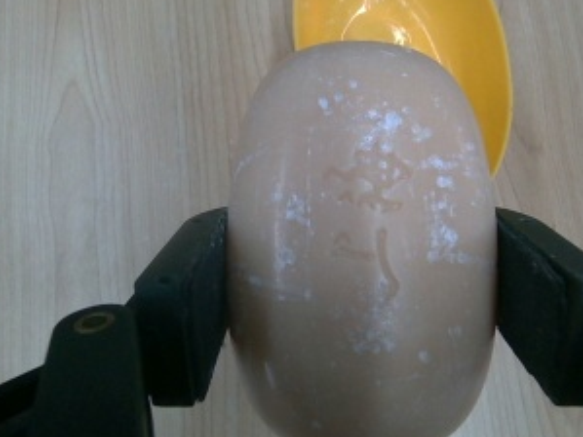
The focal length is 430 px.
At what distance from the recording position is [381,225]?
71 mm

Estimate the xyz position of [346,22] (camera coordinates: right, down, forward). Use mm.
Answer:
(25, -88, 189)

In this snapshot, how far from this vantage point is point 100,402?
0.172 ft

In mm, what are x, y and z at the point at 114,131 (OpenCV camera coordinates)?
(-85, -42, 212)

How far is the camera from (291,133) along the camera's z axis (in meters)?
0.077

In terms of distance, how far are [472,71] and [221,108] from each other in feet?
0.382

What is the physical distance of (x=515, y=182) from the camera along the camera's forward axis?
0.195 meters

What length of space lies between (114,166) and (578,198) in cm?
22.3

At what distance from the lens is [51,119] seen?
0.707 ft

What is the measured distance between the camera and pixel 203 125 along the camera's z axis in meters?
0.209

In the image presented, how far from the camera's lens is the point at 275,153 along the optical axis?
0.253 feet

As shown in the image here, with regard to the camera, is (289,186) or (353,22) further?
(353,22)

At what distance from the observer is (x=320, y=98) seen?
0.077 meters

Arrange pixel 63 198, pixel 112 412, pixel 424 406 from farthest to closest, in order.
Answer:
pixel 63 198 → pixel 424 406 → pixel 112 412

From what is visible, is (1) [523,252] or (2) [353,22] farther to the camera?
(2) [353,22]

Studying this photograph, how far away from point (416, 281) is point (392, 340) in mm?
11

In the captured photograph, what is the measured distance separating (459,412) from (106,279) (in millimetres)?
173
